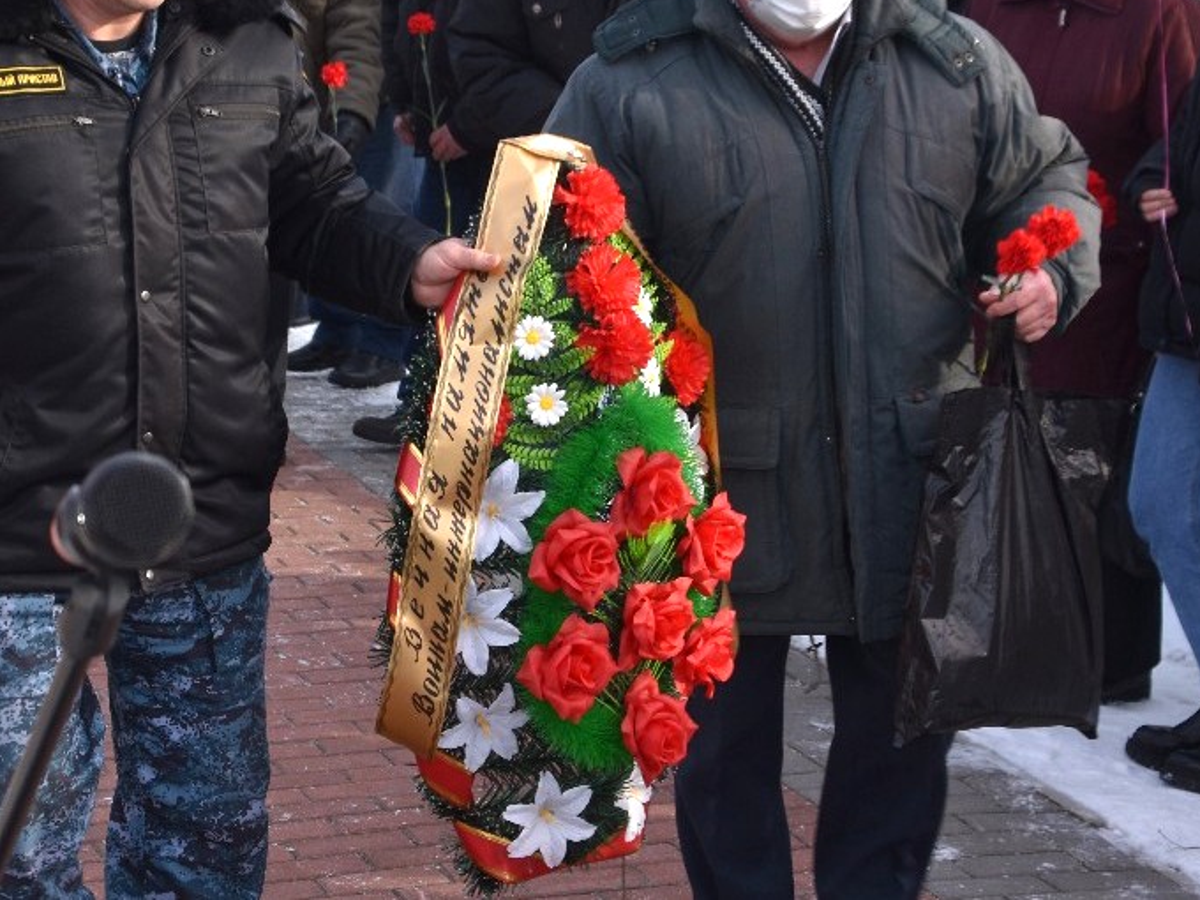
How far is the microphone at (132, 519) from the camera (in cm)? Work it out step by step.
Edges: (54, 512), (194, 512)
True size parallel to the image plane ≈ 11.1 cm
Size in the image = 194 − 54 = 140 px
Focal length ≈ 2600 px
Distance from the camera = focal length × true size / size in the image = 2600 × 11.1 / 140 = 206.1 cm
